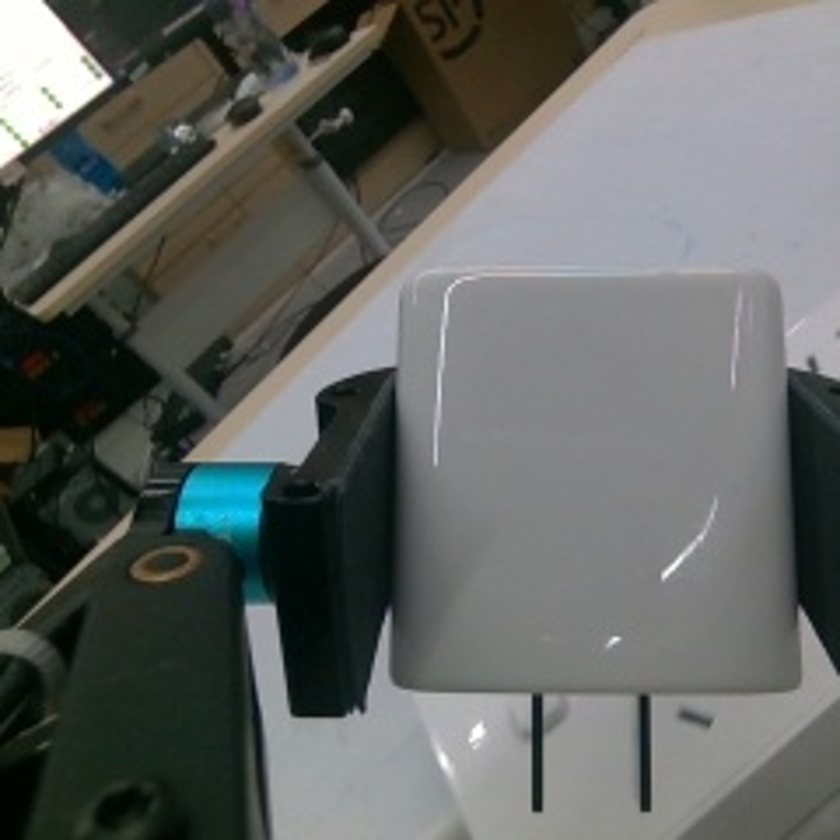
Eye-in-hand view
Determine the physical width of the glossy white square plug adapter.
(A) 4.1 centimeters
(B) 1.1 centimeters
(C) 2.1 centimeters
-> A
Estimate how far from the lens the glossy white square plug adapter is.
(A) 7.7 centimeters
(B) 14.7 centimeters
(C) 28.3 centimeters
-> A
